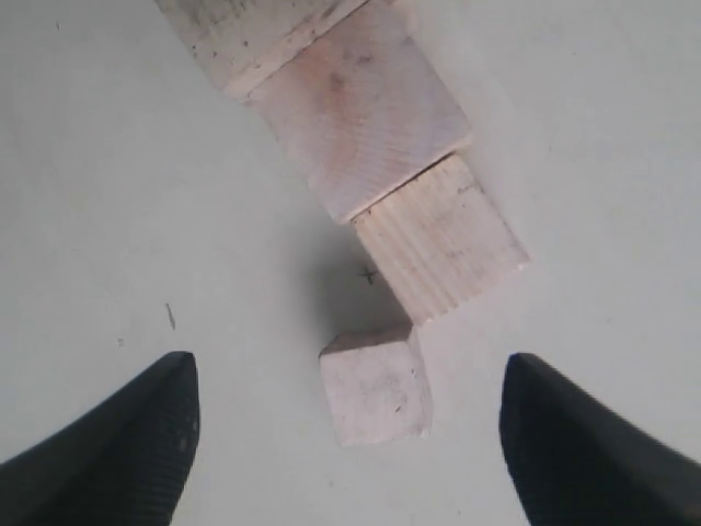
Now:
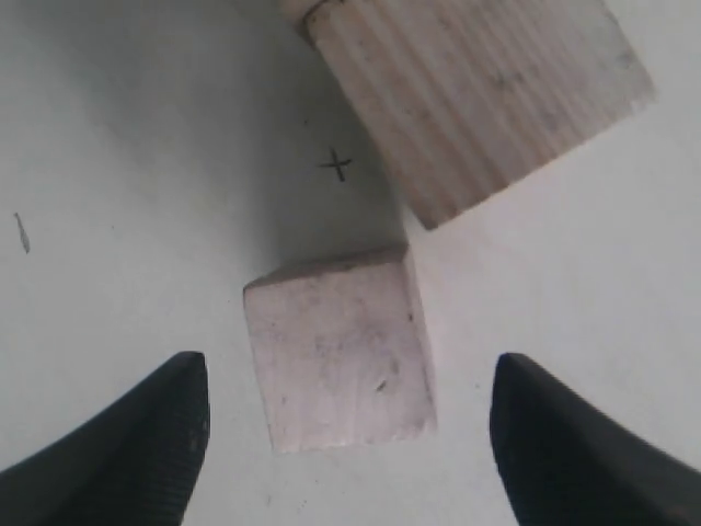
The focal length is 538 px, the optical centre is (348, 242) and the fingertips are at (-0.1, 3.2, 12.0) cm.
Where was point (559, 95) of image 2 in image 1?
[481, 262]
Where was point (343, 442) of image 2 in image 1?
[376, 440]
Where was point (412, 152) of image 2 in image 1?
[408, 288]
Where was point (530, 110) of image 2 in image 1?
[467, 268]
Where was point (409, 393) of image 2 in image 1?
[413, 413]
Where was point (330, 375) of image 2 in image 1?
[368, 403]
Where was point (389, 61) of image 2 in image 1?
[395, 243]
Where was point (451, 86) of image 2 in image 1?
[427, 256]
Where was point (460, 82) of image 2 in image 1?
[431, 254]
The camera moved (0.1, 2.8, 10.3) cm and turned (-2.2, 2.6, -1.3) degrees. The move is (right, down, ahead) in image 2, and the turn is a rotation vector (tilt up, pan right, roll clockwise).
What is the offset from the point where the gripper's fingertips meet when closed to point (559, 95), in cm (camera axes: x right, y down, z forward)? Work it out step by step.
In image 1: (481, 262)
Lens distortion: small
Corrected for the turn = (481, 262) rotated by (2.2, -2.6, 1.3) degrees = (455, 244)
Parallax in y = 244 - 95 = 149 px
Pixels from centre = 244 - 242 = 2 px
Depth = (focal length · move down - pixels from centre · move ahead) / parallax = (538 · 2.8 - 2 · 10.3) / 149 = (1506.4 - 20.6) / 149 = 1485.8 / 149 = 10.0 cm
Right of the camera = (x - centre x) · depth / focal length = (559 - 348) · 10.0 / 538 = 3.9 cm
Down from the camera = (y - centre y) · depth / focal length = (95 - 242) · 10.0 / 538 = -2.7 cm
From the fingertips = (right, down, depth) - fingertips = (3.9, -2.7, 10.0) - (-0.1, 3.2, 12.0) = (4.0, -5.9, -2.0) cm
Between the fingers? no
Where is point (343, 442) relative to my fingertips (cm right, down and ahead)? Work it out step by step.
In image 1: (376, 440)
Lens distortion: small
Corrected for the turn = (376, 440) rotated by (2.2, -2.6, 1.3) degrees = (347, 417)
Parallax in y = 417 - 442 = -25 px
Pixels from centre = 417 - 242 = 175 px
Depth = (focal length · move down - pixels from centre · move ahead) / parallax = (538 · 2.8 - 175 · 10.3) / (-25) = (1506.4 - 1802.5) / (-25) = -296.1 / (-25) = 11.8 cm
Right of the camera = (x - centre x) · depth / focal length = (343 - 348) · 11.8 / 538 = -0.1 cm
Down from the camera = (y - centre y) · depth / focal length = (442 - 242) · 11.8 / 538 = 4.4 cm
From the fingertips = (right, down, depth) - fingertips = (-0.1, 4.4, 11.8) - (-0.1, 3.2, 12.0) = (0.0, 1.2, -0.2) cm
Between the fingers? yes
